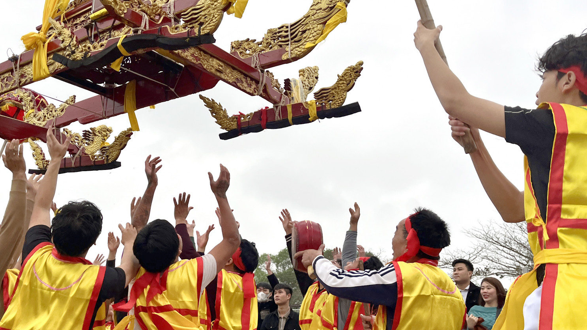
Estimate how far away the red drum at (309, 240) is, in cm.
405.1
